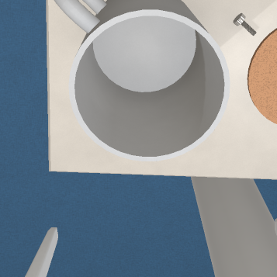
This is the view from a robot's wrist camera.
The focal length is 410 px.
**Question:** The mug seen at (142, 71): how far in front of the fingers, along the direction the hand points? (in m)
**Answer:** roughly 0.209 meters

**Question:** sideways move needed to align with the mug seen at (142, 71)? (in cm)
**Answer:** left: 1.4 centimeters

